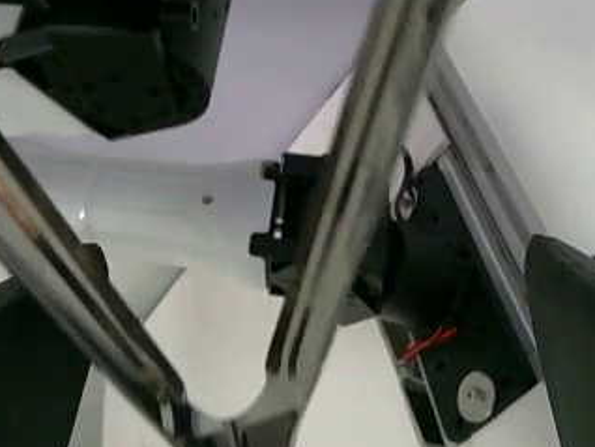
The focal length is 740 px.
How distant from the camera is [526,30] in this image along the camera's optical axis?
508 millimetres

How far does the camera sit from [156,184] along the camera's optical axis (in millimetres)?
419

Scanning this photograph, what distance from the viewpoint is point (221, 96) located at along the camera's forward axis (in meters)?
0.717

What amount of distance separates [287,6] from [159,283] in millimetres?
369

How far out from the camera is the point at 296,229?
406mm

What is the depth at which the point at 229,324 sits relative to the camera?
2.405 feet

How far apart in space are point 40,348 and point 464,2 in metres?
0.534

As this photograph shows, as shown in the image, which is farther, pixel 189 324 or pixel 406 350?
pixel 189 324

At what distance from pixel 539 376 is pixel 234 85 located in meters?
0.419

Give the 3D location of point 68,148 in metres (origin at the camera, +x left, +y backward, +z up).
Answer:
(0.135, -0.443, 0.045)

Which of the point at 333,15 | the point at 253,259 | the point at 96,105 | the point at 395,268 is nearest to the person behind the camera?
the point at 96,105

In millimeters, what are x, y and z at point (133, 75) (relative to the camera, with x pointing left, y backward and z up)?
(57, -260, 52)

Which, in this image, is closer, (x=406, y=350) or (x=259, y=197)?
(x=259, y=197)

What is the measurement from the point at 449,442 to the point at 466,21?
320 millimetres

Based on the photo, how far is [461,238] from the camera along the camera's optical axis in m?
0.493

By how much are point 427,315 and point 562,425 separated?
34.0 cm

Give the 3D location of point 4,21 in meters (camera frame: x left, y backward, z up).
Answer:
(0.108, -0.273, 0.075)

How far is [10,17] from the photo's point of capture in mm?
270

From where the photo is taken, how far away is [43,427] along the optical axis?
0.403 feet

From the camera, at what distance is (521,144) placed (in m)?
0.478

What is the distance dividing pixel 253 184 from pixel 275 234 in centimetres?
3.3

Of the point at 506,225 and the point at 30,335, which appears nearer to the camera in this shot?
the point at 30,335

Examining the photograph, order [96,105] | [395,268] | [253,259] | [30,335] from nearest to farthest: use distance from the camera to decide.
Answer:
1. [30,335]
2. [96,105]
3. [253,259]
4. [395,268]
